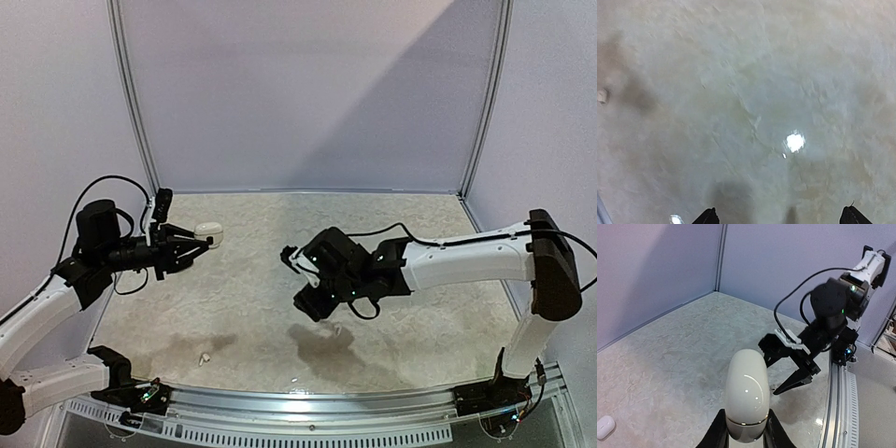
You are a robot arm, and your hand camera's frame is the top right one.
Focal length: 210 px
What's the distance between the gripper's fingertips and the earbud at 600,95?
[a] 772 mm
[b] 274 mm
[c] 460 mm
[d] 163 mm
b
